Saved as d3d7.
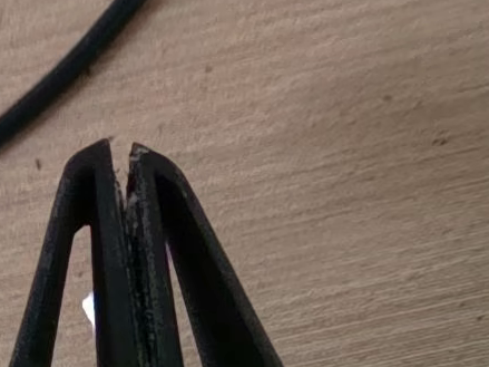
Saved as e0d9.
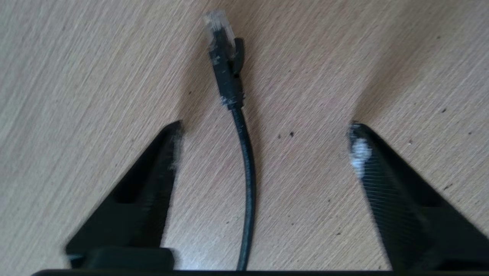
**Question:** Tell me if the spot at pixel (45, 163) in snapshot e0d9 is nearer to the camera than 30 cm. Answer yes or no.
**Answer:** Yes.

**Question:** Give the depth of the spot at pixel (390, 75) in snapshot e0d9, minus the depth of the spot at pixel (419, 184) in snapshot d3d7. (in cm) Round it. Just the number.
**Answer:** -4

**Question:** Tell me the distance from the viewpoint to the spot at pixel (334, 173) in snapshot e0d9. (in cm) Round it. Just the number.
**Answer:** 12

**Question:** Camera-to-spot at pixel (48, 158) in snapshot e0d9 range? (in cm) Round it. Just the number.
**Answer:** 14

